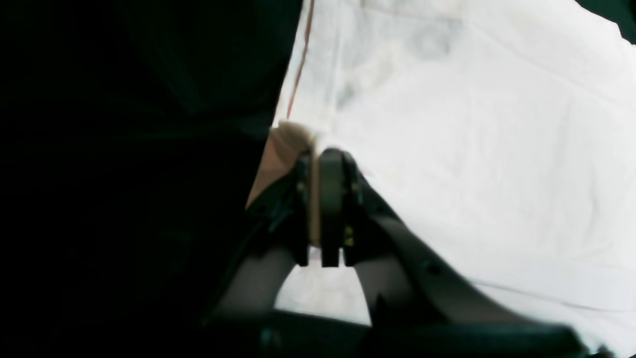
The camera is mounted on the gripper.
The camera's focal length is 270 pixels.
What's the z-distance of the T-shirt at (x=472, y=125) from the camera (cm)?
21.5 cm
